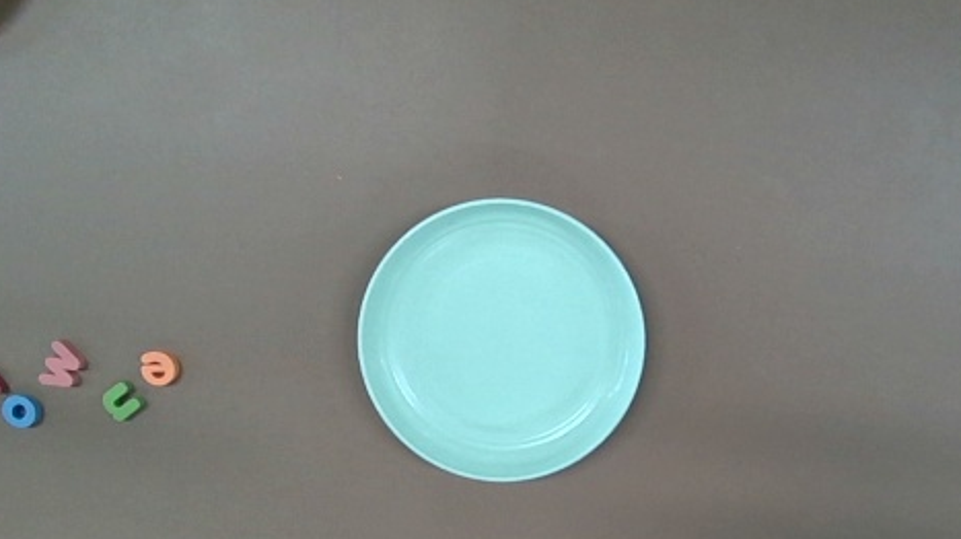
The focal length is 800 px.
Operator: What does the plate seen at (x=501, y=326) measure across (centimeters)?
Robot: about 19.9 centimeters
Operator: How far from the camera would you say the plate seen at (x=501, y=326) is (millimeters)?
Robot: about 569 millimeters
